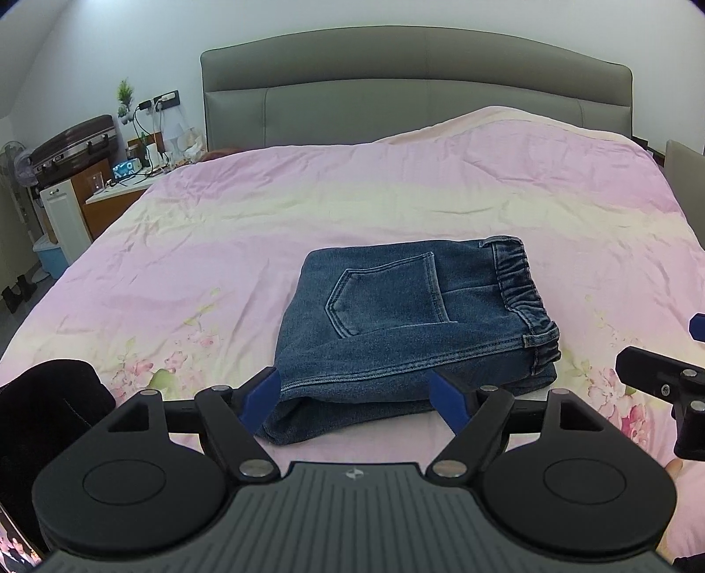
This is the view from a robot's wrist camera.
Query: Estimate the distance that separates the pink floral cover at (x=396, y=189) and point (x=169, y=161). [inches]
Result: About 52.5 inches apart.
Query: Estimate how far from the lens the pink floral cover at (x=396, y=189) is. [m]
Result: Roughly 0.737 metres.
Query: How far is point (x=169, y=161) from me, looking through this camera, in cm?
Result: The camera is 142.8 centimetres from point (x=169, y=161).
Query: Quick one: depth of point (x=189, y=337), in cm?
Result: The depth is 41.2 centimetres.
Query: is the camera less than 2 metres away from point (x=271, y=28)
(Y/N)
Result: Y
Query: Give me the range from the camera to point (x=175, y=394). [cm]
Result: About 34.4 centimetres.
